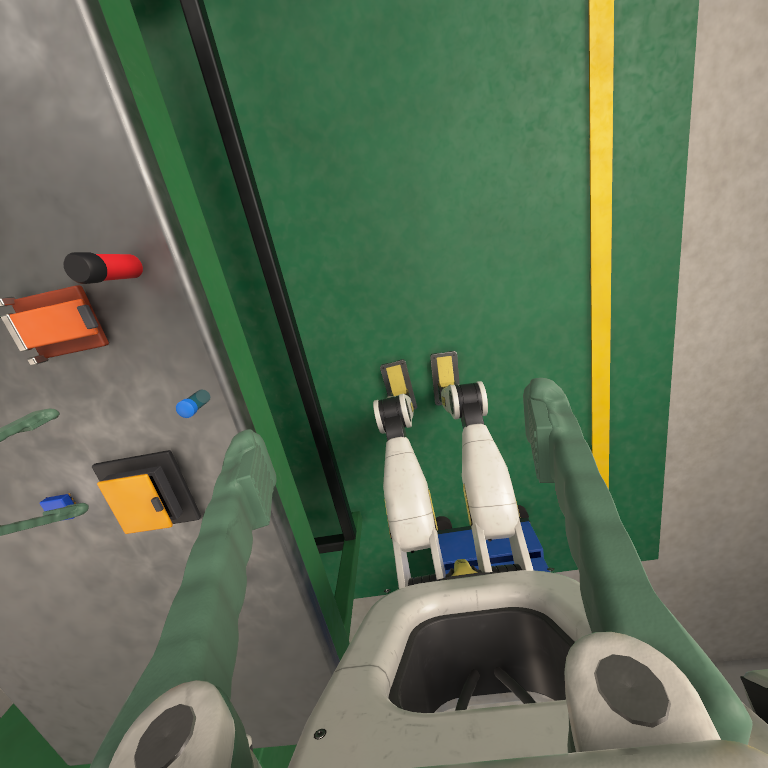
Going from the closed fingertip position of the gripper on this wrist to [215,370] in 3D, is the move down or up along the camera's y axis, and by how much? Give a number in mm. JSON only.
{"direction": "up", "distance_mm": 48}

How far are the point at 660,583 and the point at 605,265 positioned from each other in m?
1.679

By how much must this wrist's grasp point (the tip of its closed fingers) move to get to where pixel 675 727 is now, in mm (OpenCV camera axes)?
(36, 23, -126)

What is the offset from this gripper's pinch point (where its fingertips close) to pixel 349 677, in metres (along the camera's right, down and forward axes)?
(-0.044, 0.315, 0.232)

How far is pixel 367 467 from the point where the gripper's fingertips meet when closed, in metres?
1.488

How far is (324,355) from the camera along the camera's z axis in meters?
1.440

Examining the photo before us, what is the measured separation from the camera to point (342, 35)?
1089mm

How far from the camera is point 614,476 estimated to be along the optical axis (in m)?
1.604

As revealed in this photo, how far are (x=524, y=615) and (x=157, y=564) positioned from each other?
743 millimetres

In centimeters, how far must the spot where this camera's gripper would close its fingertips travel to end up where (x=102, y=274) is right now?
52.0

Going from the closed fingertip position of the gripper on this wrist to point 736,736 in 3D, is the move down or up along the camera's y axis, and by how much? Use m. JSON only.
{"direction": "down", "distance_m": 0.027}

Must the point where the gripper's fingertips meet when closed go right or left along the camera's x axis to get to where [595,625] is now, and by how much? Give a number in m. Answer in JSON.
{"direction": "right", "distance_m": 0.040}

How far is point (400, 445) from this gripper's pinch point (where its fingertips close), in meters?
0.715

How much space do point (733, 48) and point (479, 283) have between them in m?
0.998

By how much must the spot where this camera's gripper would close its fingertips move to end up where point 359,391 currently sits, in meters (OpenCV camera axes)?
(-0.108, 0.007, 1.316)

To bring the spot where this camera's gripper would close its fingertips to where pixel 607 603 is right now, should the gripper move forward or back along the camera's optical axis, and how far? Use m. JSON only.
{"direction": "back", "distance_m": 0.106}

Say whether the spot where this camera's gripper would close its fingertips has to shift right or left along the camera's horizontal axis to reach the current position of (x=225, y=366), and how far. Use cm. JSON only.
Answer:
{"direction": "left", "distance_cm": 28.5}

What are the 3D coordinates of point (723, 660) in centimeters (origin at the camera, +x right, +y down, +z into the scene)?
(193.4, 157.5, 201.0)

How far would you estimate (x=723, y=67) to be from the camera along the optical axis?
1.101 meters

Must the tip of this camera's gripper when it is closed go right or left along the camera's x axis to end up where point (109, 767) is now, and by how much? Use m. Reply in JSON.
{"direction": "left", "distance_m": 0.050}
